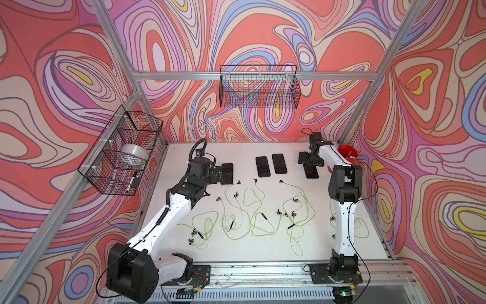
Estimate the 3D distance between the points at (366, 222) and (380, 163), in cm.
29.5
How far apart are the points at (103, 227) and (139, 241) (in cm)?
45.7
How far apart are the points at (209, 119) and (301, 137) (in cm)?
61.5
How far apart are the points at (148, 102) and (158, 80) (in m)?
0.148
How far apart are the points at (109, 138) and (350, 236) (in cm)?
96.9
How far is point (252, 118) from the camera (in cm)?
113.8
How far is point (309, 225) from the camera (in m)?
0.889
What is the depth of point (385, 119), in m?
0.871
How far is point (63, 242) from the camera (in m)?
0.576
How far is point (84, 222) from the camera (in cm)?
65.2
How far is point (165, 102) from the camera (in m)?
1.038
